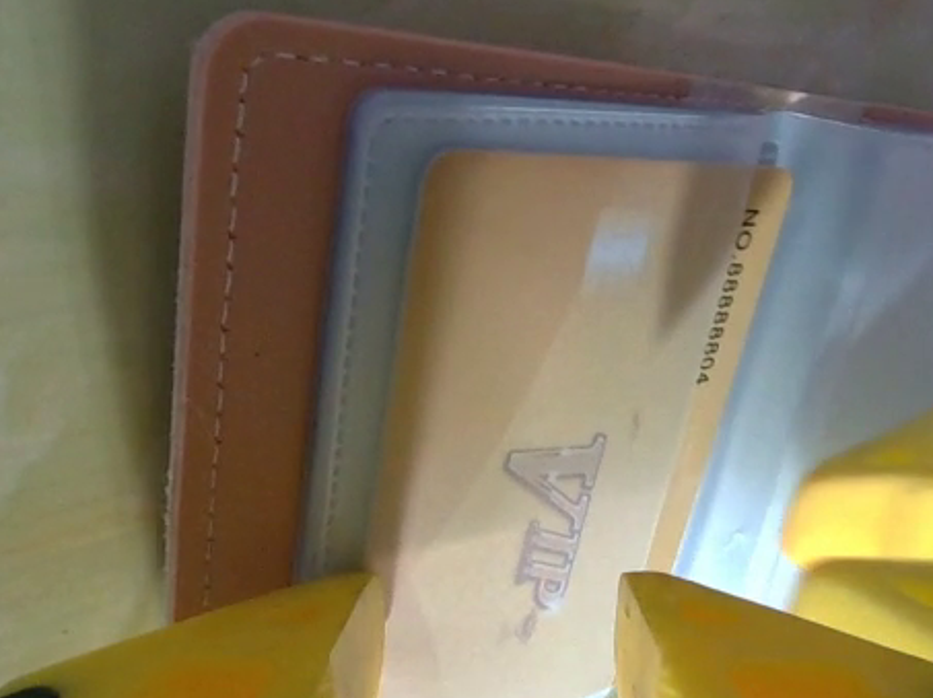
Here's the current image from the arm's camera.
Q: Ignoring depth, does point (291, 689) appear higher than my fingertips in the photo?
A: no
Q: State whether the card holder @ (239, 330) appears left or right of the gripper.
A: left
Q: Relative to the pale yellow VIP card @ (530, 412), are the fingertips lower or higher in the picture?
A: lower
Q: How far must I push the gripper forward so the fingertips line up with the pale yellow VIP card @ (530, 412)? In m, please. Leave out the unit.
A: 0.008
